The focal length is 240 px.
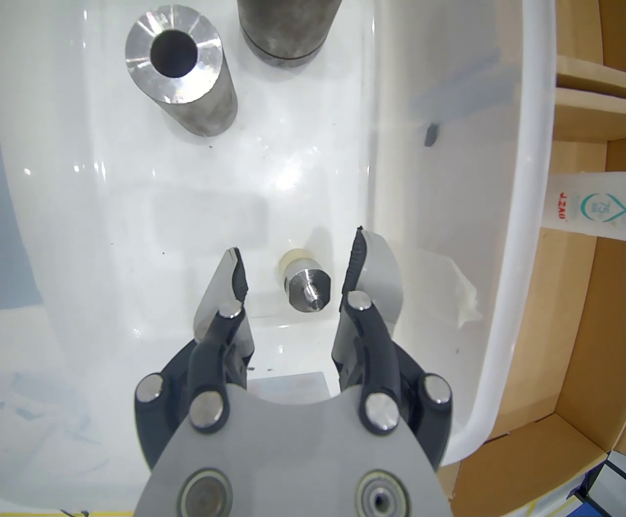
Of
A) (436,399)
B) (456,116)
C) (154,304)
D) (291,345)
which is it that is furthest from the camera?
(291,345)

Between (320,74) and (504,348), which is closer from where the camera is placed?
(504,348)

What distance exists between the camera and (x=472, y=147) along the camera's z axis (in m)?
0.086

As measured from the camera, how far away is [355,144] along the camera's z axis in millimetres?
155

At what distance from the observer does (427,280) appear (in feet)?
0.382

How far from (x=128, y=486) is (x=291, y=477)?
276 mm

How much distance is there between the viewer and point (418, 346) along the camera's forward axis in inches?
4.96

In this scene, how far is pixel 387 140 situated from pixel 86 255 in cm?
20.2

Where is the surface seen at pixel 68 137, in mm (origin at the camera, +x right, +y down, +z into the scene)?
(-135, -61, 123)

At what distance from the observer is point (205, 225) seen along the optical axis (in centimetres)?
15.0

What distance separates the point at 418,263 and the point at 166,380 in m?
0.119

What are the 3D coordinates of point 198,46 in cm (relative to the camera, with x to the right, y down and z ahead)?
(-4.2, -7.8, 8.7)

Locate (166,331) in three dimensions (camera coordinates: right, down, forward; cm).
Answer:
(-9.9, 6.0, 16.1)

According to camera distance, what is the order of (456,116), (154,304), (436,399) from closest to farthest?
(436,399)
(456,116)
(154,304)

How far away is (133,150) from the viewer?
5.28 inches

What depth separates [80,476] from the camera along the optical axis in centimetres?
17.7

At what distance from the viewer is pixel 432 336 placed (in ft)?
0.376

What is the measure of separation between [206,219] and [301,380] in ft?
0.458

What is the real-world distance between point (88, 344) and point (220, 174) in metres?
0.150

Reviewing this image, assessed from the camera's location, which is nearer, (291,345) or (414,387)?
(414,387)

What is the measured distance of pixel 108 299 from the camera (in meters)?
0.149

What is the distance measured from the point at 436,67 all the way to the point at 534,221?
7.8 centimetres

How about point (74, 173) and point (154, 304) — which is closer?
point (74, 173)
